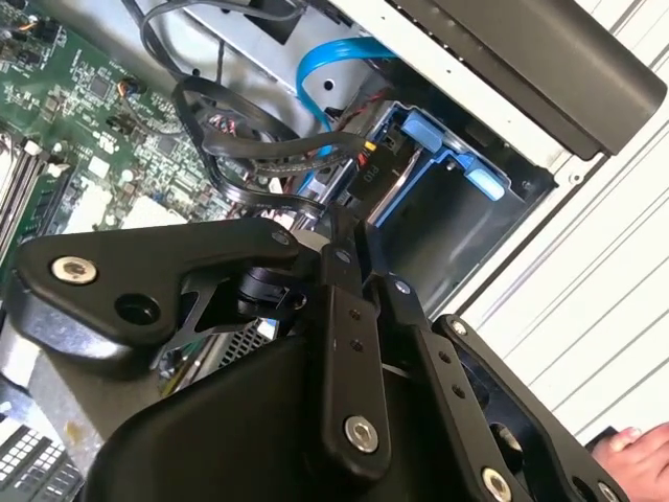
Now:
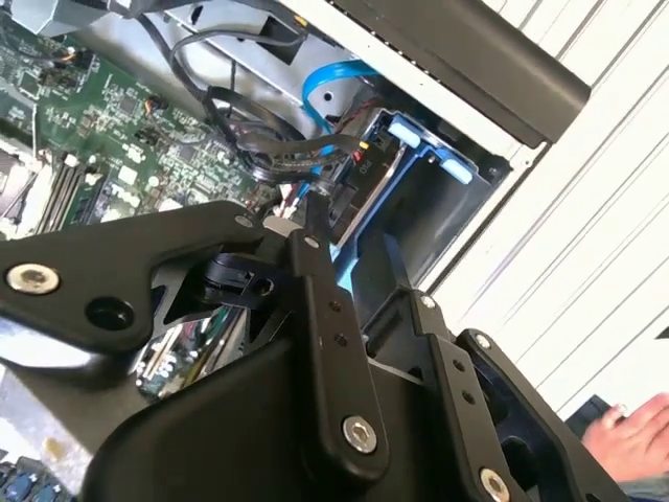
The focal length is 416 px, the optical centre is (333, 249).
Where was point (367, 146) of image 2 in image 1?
[374, 148]
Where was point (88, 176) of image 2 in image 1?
[51, 166]
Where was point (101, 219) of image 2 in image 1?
[71, 215]
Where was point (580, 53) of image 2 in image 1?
hidden
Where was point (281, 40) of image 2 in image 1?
[275, 13]
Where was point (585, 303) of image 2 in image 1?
[606, 328]
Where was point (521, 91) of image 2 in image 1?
[577, 86]
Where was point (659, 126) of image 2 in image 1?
out of view
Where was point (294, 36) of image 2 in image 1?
[290, 8]
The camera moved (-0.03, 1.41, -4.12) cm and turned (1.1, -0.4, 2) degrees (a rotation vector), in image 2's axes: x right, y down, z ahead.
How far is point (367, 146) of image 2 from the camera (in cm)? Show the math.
Same point in image 1: (374, 148)
Lens distortion: small
With the camera's turn undone = (374, 148) rotated by (-1.1, 0.4, -2) degrees = (373, 155)
Parallax in y = 155 − 146 = 9 px, too small to triangulate
Depth ≈ 21.2 cm
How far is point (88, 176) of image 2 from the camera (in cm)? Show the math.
Same point in image 1: (51, 166)
Lens distortion: small
With the camera's turn undone = (51, 166) rotated by (-1.1, 0.4, -2) degrees = (54, 184)
Parallax in x = 54 − 88 = -34 px
Pixels from centre = 54 − 333 = -279 px
Depth = (focal length × move right − pixels from centre × move ahead) / parallax = (416 × (-0.03) − (-279) × (-4.12)) / (-34) = (-12.48 − 1149.48) / (-34) = -1161.96 / (-34) = 34.2 cm
